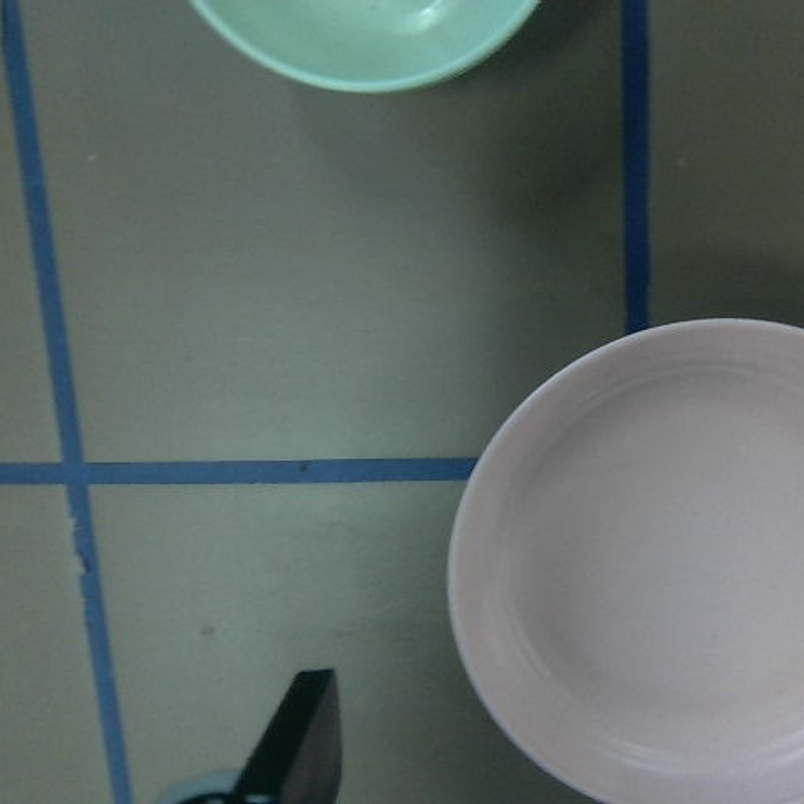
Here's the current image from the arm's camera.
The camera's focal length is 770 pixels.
- Please estimate how far the cream plate @ (724,506) lies ahead of the gripper tips along its pointing axis.
- 15.7 centimeters ahead.
- How much left-right adjustment before the fingers are lined up with the cream plate @ (724,506)?
- Approximately 7.5 centimeters right.
